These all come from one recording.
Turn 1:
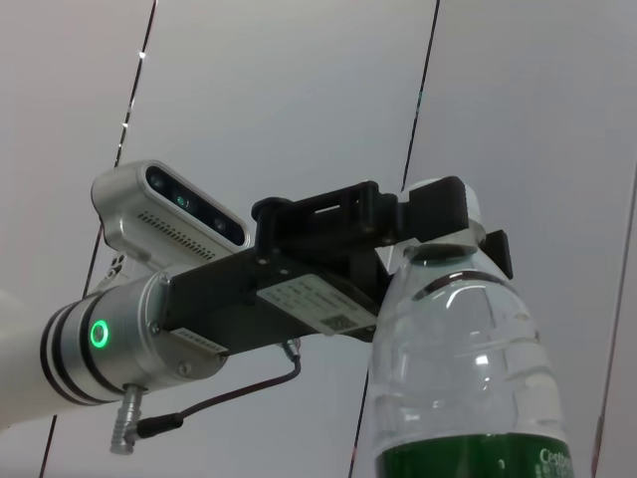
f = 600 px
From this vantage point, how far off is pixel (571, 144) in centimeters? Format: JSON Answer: {"result_cm": 63.6}
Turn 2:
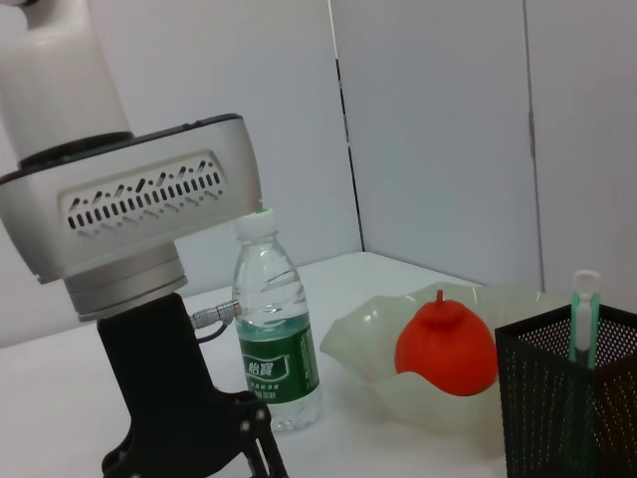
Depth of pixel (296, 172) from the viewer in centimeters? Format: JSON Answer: {"result_cm": 96.2}
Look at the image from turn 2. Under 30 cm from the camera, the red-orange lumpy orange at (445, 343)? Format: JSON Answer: {"result": false}
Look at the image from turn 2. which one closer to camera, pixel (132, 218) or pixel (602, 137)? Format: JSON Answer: {"result": "pixel (132, 218)"}
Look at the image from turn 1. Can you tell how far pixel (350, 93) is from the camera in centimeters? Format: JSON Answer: {"result_cm": 89.0}
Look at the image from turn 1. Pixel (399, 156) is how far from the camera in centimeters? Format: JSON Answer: {"result_cm": 91.9}
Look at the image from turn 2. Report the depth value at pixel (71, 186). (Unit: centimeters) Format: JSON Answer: {"result_cm": 24.2}
